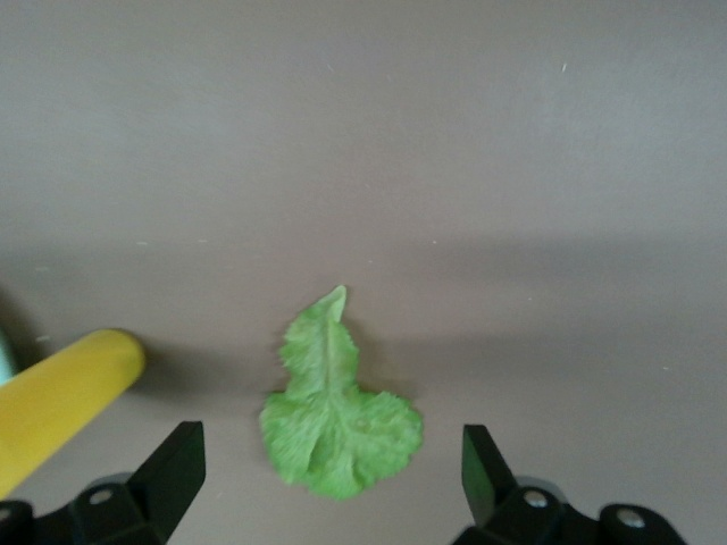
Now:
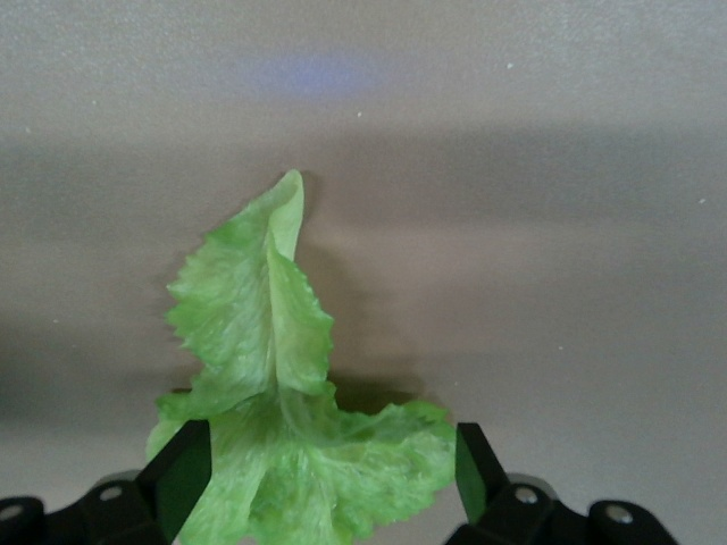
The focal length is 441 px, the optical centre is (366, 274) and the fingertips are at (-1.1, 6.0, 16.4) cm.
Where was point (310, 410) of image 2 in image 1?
[344, 398]
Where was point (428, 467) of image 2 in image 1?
[404, 437]
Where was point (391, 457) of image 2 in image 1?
[384, 430]
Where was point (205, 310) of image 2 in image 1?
[297, 348]
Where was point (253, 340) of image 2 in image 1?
[318, 362]
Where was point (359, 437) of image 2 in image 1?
[368, 418]
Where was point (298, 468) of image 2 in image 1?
[335, 436]
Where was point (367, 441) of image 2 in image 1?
[372, 420]
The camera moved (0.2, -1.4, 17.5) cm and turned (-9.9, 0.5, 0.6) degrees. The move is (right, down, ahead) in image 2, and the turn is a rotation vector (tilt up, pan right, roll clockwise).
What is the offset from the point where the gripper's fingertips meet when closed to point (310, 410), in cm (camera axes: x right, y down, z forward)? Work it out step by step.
Match in image 1: (344, 398)
Lens distortion: small
With the camera's turn undone = (344, 398) rotated by (9.9, -0.5, -0.6) degrees = (342, 319)
Parallax in y = 319 - 410 = -91 px
Pixels from centre = 319 - 274 = 45 px
Depth = (focal length · move down - pixels from centre · move ahead) / parallax = (441 · (-1.4) - 45 · 17.5) / (-91) = (-617.4 - 787.5) / (-91) = -1404.9 / (-91) = 15.4 cm
Right of the camera = (x - centre x) · depth / focal length = (310 - 366) · 15.4 / 441 = -2.0 cm
Down from the camera = (y - centre y) · depth / focal length = (410 - 274) · 15.4 / 441 = 4.7 cm
Offset = (right, down, depth) - fingertips = (-2.0, 4.7, 15.4) - (-1.1, 6.0, 16.4) = (-0.9, -1.3, -1.0) cm
Between the fingers? maybe
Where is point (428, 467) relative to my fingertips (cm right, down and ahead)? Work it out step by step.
Match in image 1: (404, 437)
Lens distortion: small
With the camera's turn undone = (404, 437) rotated by (9.9, -0.5, -0.6) degrees = (400, 354)
Parallax in y = 354 - 467 = -113 px
Pixels from centre = 354 - 274 = 80 px
Depth = (focal length · move down - pixels from centre · move ahead) / parallax = (441 · (-1.4) - 80 · 17.5) / (-113) = (-617.4 - 1400) / (-113) = -2017.4 / (-113) = 17.9 cm
Right of the camera = (x - centre x) · depth / focal length = (428 - 366) · 17.9 / 441 = 2.5 cm
Down from the camera = (y - centre y) · depth / focal length = (467 - 274) · 17.9 / 441 = 7.8 cm
Offset = (right, down, depth) - fingertips = (2.5, 7.8, 17.9) - (-1.1, 6.0, 16.4) = (3.6, 1.8, 1.5) cm
Between the fingers? no
